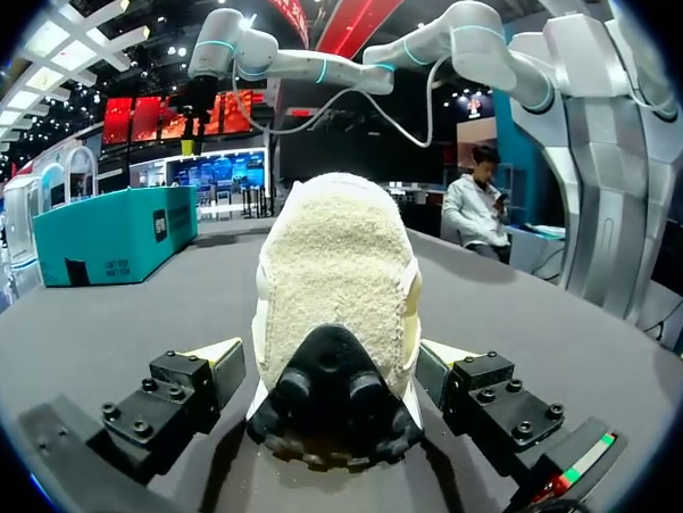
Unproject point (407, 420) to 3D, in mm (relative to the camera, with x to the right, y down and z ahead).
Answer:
(29, 72, 86)

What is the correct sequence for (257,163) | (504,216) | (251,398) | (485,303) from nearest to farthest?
(251,398), (485,303), (504,216), (257,163)

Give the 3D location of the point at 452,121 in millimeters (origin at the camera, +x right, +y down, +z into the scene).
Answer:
(2153, -2622, 3766)

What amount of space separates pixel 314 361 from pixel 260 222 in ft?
2.560

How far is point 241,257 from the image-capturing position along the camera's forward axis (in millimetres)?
400

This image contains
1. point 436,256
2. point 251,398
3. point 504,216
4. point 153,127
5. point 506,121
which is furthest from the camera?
point 153,127

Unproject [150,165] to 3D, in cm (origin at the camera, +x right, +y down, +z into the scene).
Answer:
(-433.4, -207.0, 388.7)

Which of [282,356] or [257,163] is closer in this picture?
[282,356]

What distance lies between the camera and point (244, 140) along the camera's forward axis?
5056 mm

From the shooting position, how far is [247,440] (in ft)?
0.301

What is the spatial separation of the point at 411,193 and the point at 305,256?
9.163ft

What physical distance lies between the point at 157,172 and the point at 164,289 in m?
5.755

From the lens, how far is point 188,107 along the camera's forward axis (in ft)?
1.194

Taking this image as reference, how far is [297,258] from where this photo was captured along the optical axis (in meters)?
0.069

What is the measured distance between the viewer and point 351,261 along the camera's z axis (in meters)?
0.069

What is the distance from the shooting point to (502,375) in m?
0.061

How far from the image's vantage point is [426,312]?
229mm

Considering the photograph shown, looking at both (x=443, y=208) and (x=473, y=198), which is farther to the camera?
(x=443, y=208)

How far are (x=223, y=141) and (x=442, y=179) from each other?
200.66 inches

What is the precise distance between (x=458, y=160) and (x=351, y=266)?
483.8 cm

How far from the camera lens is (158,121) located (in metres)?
3.436

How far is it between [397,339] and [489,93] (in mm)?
5004

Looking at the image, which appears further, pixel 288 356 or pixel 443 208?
pixel 443 208
